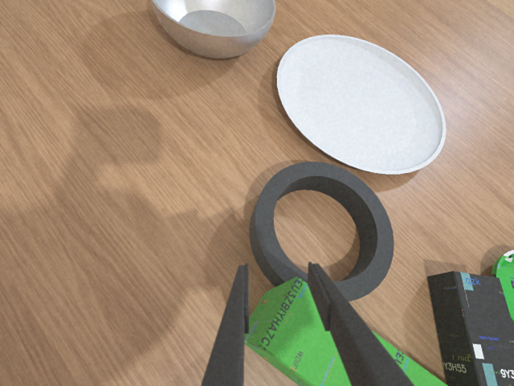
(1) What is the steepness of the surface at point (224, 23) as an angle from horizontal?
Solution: Around 0°
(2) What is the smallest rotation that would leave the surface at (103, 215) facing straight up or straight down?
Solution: Around 0°
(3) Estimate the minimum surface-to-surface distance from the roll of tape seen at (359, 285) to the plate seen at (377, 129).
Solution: Around 0.6 inches
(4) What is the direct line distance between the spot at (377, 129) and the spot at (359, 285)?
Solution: Around 6.4 inches
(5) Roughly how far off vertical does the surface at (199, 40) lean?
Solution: Around 9°
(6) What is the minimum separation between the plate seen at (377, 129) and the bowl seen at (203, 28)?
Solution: Around 1.0 inches
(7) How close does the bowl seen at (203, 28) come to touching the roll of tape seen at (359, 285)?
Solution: Around 4.7 inches
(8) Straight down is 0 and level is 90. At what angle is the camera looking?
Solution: Around 28°
